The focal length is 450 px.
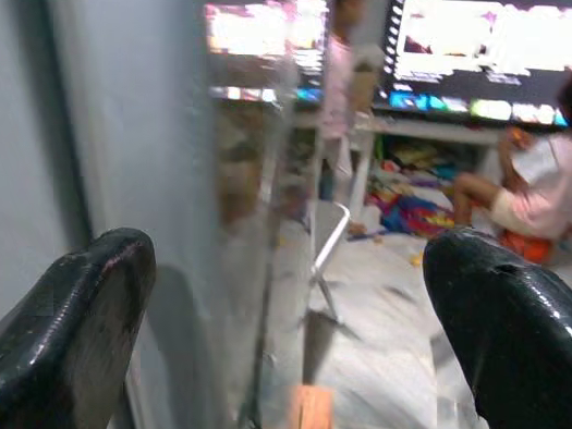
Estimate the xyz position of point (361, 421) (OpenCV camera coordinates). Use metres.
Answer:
(0.168, 0.466, 0.989)

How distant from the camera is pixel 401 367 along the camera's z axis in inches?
43.37

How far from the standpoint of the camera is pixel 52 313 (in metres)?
0.061

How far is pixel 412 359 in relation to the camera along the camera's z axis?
1124mm

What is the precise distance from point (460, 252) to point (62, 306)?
6.9 centimetres

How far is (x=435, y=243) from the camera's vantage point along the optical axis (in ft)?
0.316

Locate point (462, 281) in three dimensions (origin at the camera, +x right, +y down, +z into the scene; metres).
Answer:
(0.032, 0.012, 0.083)

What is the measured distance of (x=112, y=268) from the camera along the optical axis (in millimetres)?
75

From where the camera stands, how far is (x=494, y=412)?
7.5 centimetres

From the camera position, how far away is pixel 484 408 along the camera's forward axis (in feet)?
0.259

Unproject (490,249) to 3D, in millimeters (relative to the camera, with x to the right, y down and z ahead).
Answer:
(36, 6, 80)

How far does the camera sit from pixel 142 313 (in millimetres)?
93

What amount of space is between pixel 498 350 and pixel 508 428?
13 mm

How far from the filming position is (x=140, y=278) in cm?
8.9
